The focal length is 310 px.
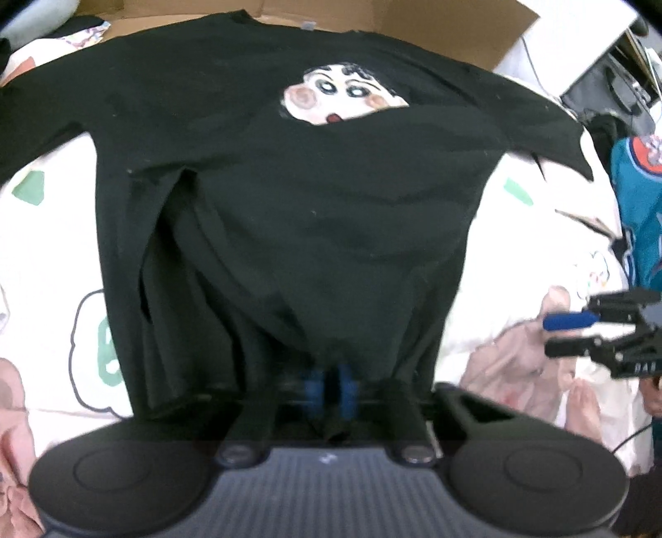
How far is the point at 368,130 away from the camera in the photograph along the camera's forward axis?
0.924 feet

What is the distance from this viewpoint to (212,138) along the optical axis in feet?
0.757

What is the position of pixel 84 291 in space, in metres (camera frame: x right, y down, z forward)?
(-0.188, 0.005, 0.177)

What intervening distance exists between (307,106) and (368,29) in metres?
0.300

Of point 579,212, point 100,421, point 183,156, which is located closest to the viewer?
point 100,421

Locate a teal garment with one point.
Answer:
[637, 215]

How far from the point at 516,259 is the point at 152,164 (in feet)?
1.211

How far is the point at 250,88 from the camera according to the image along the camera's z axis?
265 mm

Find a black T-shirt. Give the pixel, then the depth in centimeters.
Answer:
(314, 198), 23.2 centimeters

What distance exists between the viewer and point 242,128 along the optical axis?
9.59 inches

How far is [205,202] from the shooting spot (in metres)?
0.200

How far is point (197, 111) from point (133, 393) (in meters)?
0.250

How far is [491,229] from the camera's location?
29.9cm

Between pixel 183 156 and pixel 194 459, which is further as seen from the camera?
pixel 183 156

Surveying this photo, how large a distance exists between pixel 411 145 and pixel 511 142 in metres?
0.201

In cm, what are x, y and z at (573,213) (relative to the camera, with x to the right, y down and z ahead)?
(38.3, -11.3, 36.1)

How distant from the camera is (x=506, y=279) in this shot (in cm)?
27.8

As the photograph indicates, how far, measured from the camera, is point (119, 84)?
0.223 metres

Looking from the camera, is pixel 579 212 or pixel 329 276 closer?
pixel 329 276
